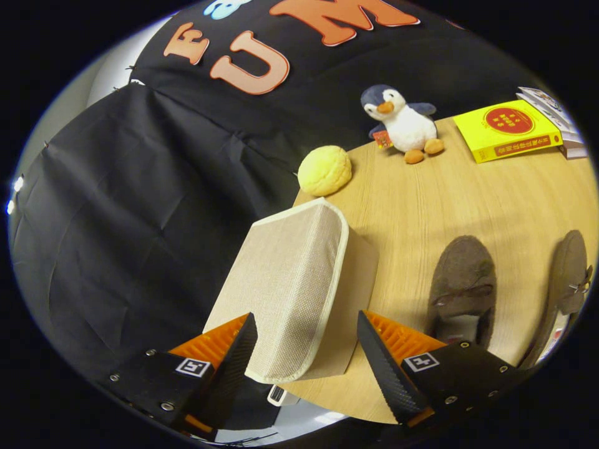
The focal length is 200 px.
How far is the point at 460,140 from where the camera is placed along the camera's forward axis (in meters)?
0.34

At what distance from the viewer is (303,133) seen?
0.84 meters

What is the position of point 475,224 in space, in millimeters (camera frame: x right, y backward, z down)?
(281, -239, -5)

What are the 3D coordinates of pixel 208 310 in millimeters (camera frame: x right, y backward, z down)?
(-361, -679, 379)

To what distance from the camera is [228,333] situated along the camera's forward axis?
10.4 cm

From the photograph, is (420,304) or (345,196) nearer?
(420,304)

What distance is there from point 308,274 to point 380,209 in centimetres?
28.6

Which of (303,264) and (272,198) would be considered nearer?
(303,264)

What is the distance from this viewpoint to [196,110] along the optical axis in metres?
0.77

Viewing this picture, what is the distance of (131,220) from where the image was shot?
1.900 feet

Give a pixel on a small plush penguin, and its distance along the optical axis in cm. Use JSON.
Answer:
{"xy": [404, 122], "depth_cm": 36.1}

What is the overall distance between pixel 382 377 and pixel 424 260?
264 mm

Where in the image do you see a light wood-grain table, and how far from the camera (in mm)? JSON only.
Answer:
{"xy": [431, 206], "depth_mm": 327}

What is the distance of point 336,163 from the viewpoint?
0.50 meters

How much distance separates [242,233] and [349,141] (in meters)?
0.65

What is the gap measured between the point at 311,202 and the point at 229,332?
0.21m

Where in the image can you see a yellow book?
(506, 130)

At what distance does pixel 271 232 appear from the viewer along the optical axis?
1.009 ft

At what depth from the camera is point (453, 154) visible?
336 millimetres

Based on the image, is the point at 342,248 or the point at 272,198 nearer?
the point at 342,248
